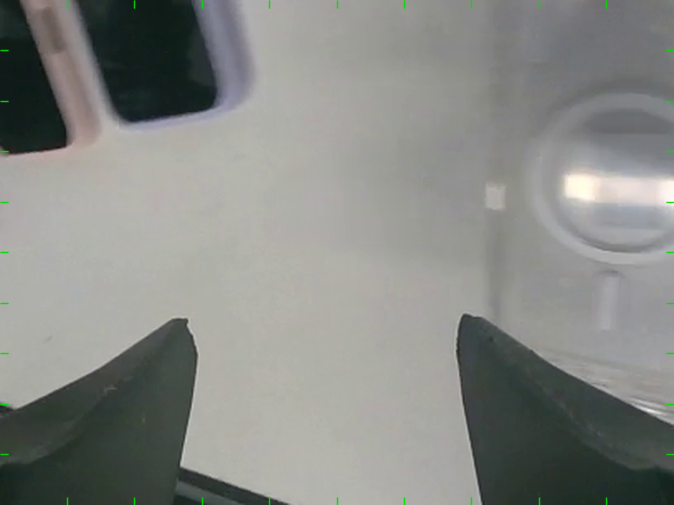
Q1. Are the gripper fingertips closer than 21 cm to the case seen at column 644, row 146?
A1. Yes.

